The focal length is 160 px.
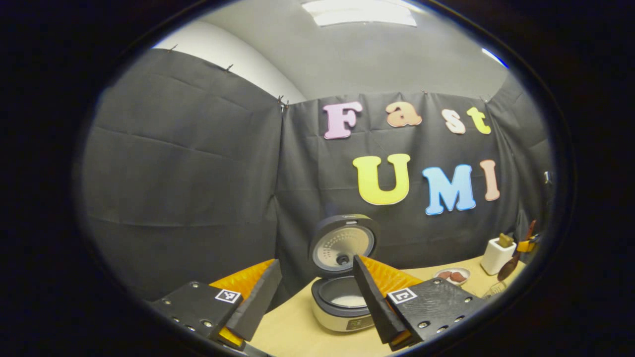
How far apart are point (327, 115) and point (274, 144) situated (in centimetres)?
46.8

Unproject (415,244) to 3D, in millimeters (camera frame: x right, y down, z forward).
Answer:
(568, 422, 719)

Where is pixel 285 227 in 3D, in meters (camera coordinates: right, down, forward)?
(-0.203, 0.355, 0.977)

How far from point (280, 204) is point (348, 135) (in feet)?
2.31

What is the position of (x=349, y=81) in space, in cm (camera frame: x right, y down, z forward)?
(55.7, -192.1, 219.7)

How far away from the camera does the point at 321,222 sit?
45.4cm

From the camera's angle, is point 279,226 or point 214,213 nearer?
point 214,213

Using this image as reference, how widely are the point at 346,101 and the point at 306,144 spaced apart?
0.52 m

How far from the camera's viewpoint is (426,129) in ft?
2.73

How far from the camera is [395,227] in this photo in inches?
30.94

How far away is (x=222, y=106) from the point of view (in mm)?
755

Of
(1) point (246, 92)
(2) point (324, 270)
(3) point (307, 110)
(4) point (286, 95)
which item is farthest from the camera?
(4) point (286, 95)

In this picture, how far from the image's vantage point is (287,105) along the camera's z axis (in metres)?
1.27

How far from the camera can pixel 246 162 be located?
889 mm

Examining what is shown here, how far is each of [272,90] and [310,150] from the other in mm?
1547

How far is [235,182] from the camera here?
2.630ft

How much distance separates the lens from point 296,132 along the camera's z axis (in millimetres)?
1148

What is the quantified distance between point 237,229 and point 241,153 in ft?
1.66

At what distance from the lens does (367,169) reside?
0.90 metres

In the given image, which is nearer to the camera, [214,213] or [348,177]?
[214,213]

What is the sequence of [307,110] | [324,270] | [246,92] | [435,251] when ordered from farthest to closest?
[307,110] → [246,92] → [435,251] → [324,270]

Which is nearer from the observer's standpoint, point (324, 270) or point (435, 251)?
point (324, 270)

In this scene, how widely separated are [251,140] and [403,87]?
2654 mm
